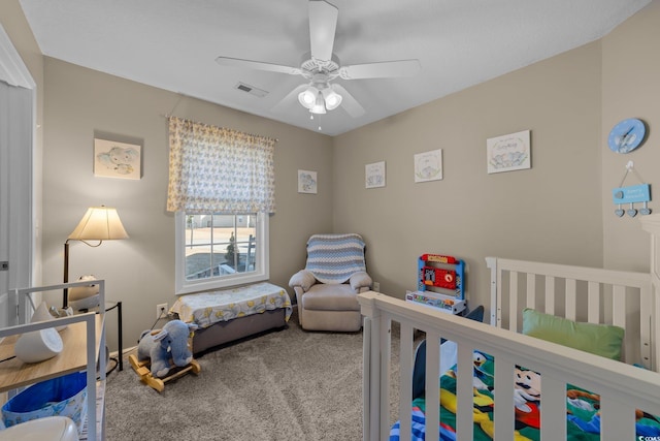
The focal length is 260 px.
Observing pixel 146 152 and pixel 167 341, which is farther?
pixel 146 152

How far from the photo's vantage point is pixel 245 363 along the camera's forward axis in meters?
2.23

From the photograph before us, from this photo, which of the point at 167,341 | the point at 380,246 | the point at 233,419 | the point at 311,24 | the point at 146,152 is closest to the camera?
the point at 311,24

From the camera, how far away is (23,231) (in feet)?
5.12

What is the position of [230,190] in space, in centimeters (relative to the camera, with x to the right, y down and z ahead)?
(-113, -34, 298)

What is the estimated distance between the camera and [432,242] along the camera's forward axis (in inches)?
111

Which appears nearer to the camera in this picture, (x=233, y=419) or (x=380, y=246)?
(x=233, y=419)

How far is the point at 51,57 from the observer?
2020 millimetres

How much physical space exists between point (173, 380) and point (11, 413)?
1.15 metres

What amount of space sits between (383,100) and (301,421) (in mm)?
2848

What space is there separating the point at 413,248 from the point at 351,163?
1.48m

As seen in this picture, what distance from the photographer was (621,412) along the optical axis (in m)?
0.56

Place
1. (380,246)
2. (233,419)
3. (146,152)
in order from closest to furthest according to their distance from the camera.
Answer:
(233,419), (146,152), (380,246)

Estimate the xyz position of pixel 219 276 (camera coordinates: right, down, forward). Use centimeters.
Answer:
(-128, 64, 302)

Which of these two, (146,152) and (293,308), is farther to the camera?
(293,308)

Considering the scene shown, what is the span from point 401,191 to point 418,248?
0.69 metres

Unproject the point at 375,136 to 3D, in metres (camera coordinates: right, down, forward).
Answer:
(0.59, -1.07, 3.37)

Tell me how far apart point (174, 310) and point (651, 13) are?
4.05 m

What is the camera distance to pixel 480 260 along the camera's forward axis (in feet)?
8.05

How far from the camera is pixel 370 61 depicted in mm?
2047

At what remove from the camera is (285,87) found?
246 centimetres

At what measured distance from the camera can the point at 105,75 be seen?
2254 millimetres

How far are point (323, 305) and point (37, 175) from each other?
8.27 ft
